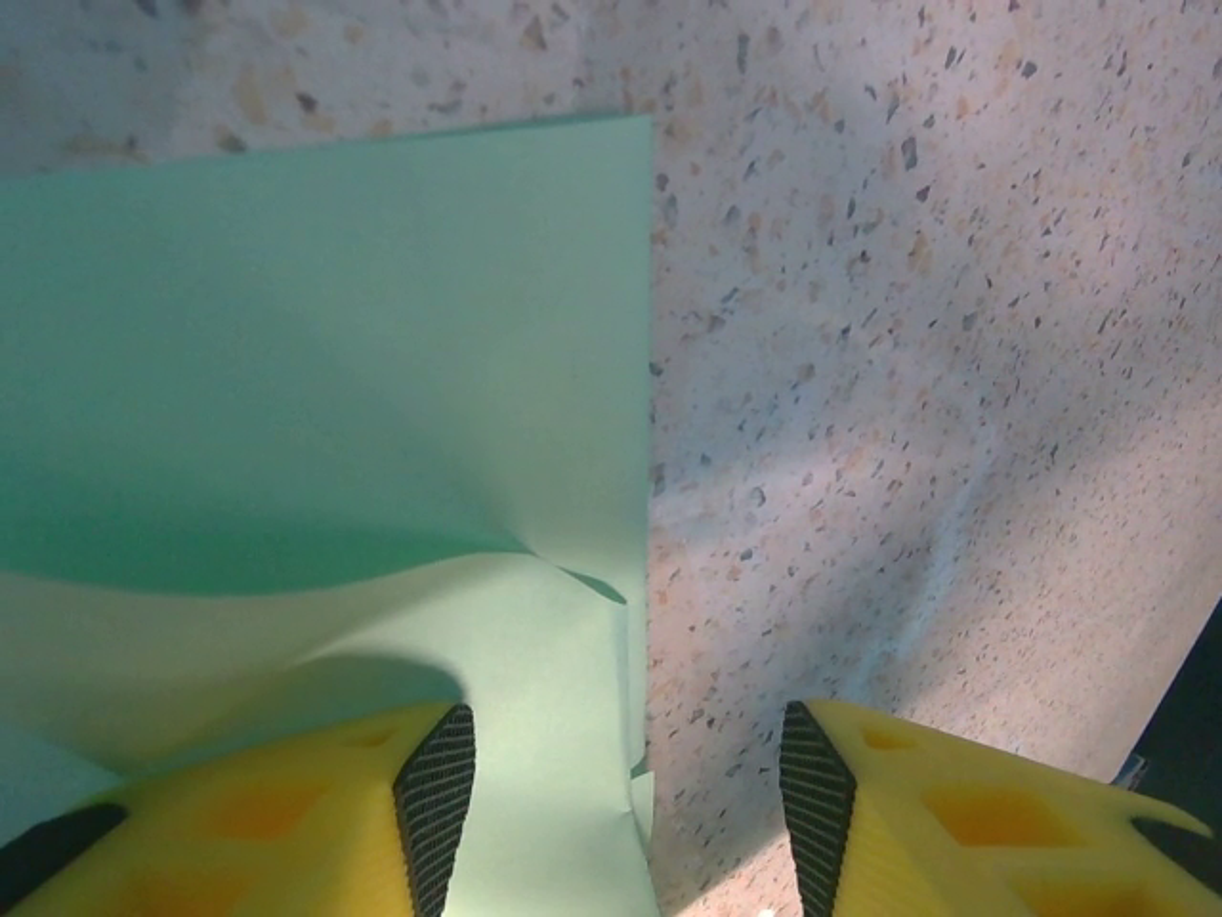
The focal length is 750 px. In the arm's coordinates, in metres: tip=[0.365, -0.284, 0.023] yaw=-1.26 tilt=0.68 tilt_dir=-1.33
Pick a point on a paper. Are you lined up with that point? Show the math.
Paper: at (325, 392)
Spot straight below the gripper: (569, 678)
Error right in the image ≈ -0.023 m
Error up in the image ≈ 0.048 m
Image right, in the arm's axes = (cos(yaw), sin(yaw)) = (cos(-1.26), sin(-1.26)) = (0.306, -0.952)
Image up, in the arm's axes = (-sin(yaw), cos(yaw)) = (0.952, 0.306)
Move = error right × image right + error up × image up = -0.023 × (0.306, -0.952) + 0.048 × (0.952, 0.306) = (0.039, 0.037) m
New position = tip + move = (0.365, -0.284) + (0.039, 0.037) = (0.404, -0.247) m
Distance to move = √(0.039² + 0.037²) = 0.054 m
Lined up (within 0.02 m)? 0.054 ≥ 0.02, so no
